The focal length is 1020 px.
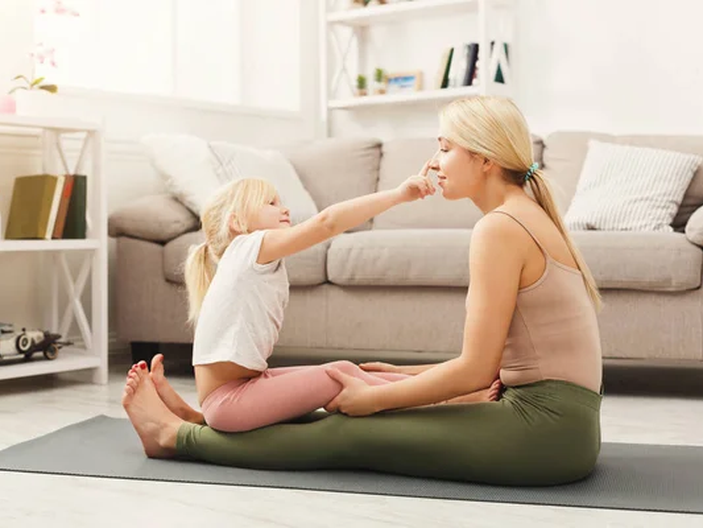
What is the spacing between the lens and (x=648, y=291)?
9.84 ft

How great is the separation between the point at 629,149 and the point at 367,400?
6.52 ft

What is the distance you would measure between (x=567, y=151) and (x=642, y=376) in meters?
0.88

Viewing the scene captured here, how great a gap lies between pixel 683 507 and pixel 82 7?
343 centimetres

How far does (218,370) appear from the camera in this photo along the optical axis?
6.92 ft

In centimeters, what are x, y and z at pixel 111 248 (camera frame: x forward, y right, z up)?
(406, -95, 6)

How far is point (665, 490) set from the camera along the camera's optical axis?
6.06ft

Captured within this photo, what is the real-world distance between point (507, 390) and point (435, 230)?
5.00 feet

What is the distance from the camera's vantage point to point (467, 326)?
1.84 metres

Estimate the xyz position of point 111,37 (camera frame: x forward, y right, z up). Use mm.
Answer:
(4445, -1042, 982)

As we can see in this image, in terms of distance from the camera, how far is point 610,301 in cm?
304

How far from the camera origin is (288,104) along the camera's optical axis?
5061 mm

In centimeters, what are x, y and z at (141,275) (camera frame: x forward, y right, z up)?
(361, -74, -4)

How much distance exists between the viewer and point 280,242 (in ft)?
6.76

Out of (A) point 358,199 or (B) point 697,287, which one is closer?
(A) point 358,199

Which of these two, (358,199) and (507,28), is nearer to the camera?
(358,199)

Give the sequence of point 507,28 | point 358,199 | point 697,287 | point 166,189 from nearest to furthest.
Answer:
point 358,199 → point 697,287 → point 166,189 → point 507,28

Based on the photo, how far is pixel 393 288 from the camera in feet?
10.8

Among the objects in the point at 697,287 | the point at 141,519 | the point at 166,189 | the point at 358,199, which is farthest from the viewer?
the point at 166,189

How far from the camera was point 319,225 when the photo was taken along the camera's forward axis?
2.03 meters

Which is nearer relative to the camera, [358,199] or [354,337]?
[358,199]

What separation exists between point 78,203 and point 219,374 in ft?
4.98

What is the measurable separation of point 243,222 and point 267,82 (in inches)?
118
